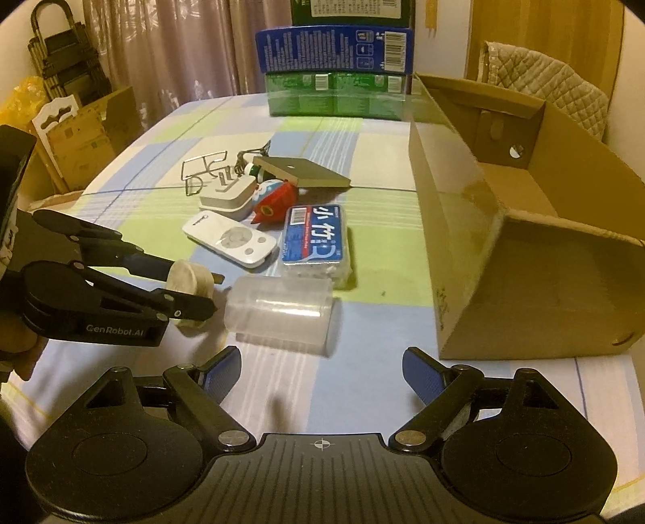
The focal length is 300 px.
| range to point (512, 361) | 19 cm |
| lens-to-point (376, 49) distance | 40 cm |
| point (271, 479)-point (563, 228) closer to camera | point (271, 479) |
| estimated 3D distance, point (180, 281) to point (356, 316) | 14 cm |
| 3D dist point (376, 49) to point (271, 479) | 57 cm |
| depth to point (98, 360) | 21 cm |
